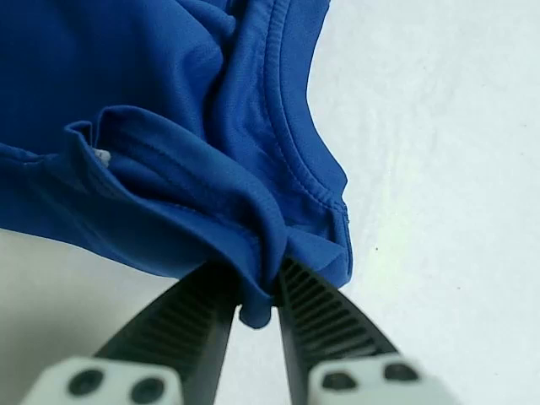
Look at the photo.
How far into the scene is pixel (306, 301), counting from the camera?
roughly 10.5 cm

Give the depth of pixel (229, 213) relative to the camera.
roughly 12.8 cm

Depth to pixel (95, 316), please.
roughly 18.6 cm

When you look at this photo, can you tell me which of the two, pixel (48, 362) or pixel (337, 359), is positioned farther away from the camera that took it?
pixel (48, 362)

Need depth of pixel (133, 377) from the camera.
roughly 7.2 cm

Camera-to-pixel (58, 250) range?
roughly 18.2 cm

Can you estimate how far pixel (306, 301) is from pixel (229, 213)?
roughly 4.1 cm

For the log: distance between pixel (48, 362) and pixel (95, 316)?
roughly 3.1 cm

